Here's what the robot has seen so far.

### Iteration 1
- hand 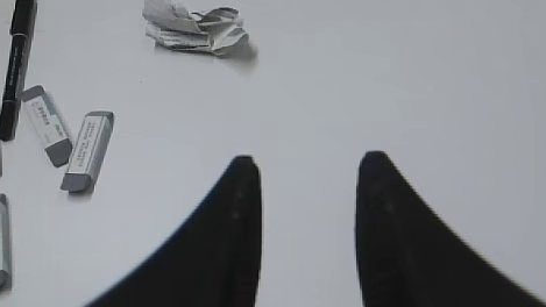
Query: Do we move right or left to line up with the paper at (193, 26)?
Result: Left.

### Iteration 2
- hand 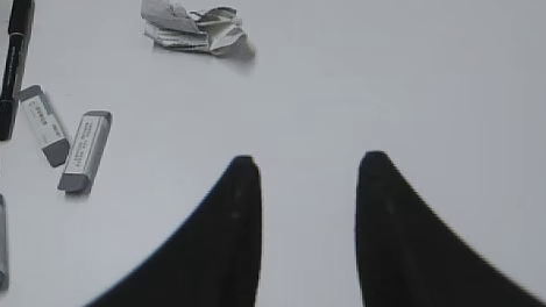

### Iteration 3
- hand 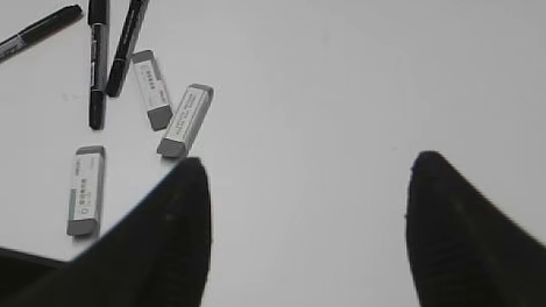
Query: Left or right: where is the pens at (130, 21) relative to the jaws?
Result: Left.

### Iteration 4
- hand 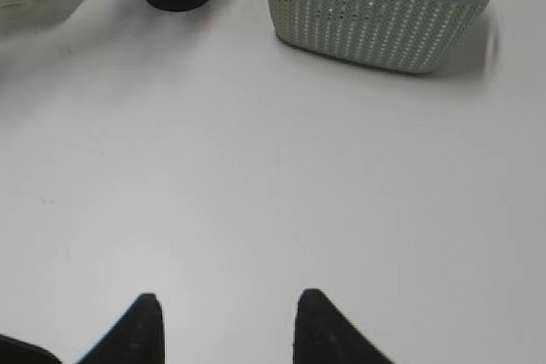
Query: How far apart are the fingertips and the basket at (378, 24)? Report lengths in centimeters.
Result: 37.8 cm.
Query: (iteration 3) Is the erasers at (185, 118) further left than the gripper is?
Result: Yep.
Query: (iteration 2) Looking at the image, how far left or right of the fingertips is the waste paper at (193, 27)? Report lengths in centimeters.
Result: 7.8 cm left.
